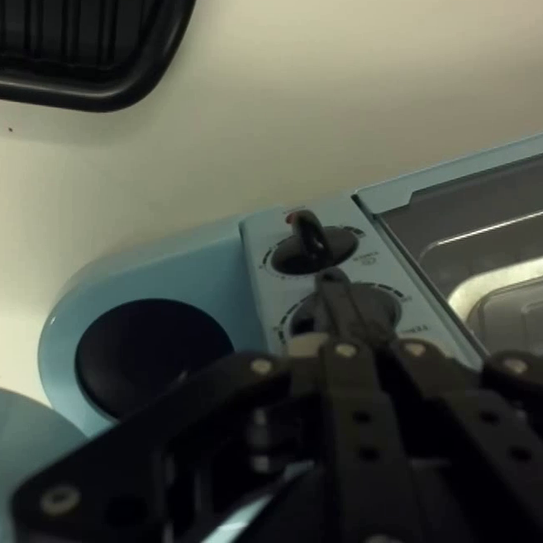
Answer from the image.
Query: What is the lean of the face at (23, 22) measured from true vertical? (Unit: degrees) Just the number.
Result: 88
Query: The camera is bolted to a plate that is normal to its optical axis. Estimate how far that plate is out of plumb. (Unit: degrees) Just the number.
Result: 62
